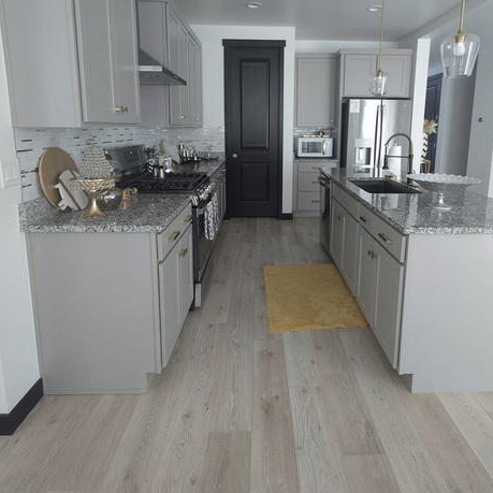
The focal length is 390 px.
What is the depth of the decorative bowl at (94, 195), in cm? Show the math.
Edges: (72, 182), (115, 181)
Physical span ≈ 21.4 cm
Apparent span = √((115 − 72)² + (182 − 181)²) = 43 px
Depth = focal length × physical span / apparent span = 390 × 21.4 / 43 = 194.1 cm
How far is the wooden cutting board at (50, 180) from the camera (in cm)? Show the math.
Edges: (67, 152), (45, 197)
Physical span ≈ 25.9 cm
Apparent span = √((67 − 45)² + (197 − 152)²) = 50 px
Depth = focal length × physical span / apparent span = 390 × 25.9 / 50 = 202.0 cm
